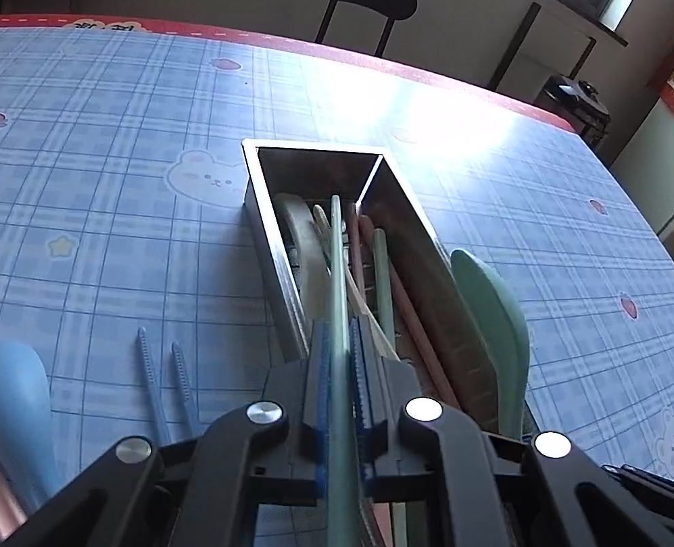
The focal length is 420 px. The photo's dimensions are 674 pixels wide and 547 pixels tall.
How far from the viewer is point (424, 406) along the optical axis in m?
0.08

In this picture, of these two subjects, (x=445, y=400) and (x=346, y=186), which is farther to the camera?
(x=346, y=186)

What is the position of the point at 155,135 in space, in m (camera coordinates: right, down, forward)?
(-0.128, -0.094, 0.261)

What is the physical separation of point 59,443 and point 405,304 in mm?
190

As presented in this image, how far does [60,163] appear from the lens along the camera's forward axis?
217 millimetres

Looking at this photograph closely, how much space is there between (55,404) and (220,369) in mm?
79

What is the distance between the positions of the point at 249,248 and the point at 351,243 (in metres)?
0.06

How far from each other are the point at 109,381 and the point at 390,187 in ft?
0.63

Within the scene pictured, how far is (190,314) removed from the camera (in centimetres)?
19.4

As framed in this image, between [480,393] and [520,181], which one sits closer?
[480,393]

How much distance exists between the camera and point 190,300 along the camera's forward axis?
0.649 ft

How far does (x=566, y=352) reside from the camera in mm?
259

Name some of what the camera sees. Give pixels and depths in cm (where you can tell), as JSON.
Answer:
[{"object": "blue spoon", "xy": [16, 398], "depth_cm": 12.4}, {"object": "green chopstick", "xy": [337, 270]}, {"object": "steel utensil box", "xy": [270, 216], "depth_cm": 19.4}]

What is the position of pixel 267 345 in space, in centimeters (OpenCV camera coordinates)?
(-3.3, 3.5, 19.8)

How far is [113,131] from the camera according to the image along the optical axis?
25.0cm

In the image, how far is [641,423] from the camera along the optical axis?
0.24 meters

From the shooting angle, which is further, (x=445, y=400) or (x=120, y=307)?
(x=445, y=400)

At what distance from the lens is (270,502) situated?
0.07 metres
